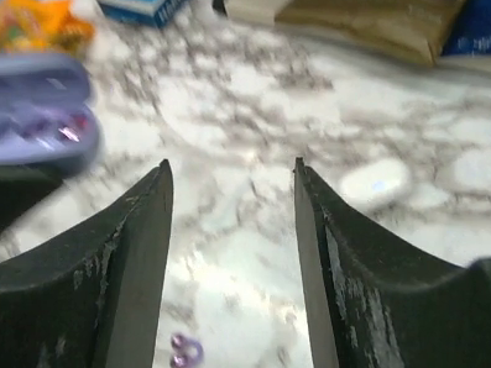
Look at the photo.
Q: lateral delta fingertips to the shiny purple earbud at (189, 353)
(Unit: cm) Reply in plain English.
A: Lining my fingers up with the shiny purple earbud at (189, 353) takes a sideways move of 4.4 cm to the left.
Q: what sideways move puts the gripper in line with the case at (24, 112)? (Unit: cm) Reply in plain English.
A: I need to move sideways to line up with the case at (24, 112), and the move is 8.9 cm to the left.
Q: Given the gripper's current pointing direction, how far ahead of the fingertips is the shiny purple earbud at (189, 353)? (Unit: cm) Reply in plain English.
A: Looking down the gripper's axis, the fingertips are behind the shiny purple earbud at (189, 353) by 2.4 cm.
